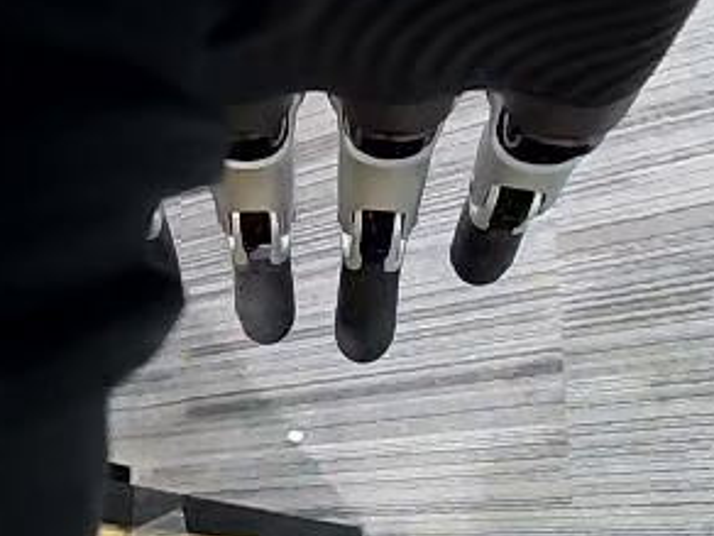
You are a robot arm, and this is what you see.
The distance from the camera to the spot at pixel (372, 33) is 3 inches.
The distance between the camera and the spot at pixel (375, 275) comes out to 7 inches.
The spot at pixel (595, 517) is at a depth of 21 inches.
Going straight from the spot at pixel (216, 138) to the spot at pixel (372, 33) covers 1 inch.
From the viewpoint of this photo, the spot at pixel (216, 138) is 2 inches away.
